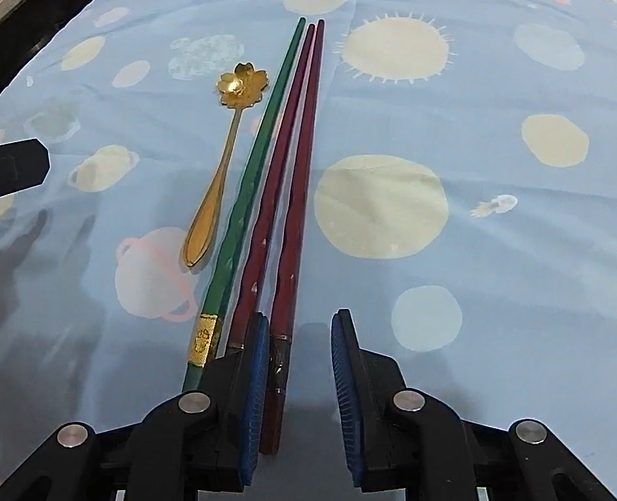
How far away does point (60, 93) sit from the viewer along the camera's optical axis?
25.0 centimetres

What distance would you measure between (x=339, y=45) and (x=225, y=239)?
13.7 centimetres

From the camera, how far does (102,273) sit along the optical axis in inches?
6.42

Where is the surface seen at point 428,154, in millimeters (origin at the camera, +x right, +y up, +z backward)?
(52, 41, -166)

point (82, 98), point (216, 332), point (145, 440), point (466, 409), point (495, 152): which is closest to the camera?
point (145, 440)

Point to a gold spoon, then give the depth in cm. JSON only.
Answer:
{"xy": [208, 215], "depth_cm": 16.7}

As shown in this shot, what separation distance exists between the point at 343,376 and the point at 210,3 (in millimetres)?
302

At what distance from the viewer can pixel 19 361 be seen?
14.7 centimetres

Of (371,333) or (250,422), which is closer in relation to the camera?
(250,422)

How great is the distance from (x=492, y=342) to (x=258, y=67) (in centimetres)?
18.9

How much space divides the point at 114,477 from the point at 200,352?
71 mm

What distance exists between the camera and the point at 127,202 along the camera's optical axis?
0.594 feet

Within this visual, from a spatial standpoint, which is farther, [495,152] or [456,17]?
[456,17]

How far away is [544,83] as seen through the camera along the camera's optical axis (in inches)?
6.88

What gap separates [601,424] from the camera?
3.98 inches

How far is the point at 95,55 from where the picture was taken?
267mm

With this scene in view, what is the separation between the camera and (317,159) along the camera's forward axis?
17.4 cm

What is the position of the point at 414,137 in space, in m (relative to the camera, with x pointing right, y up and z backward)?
(0.048, 0.050, -0.171)
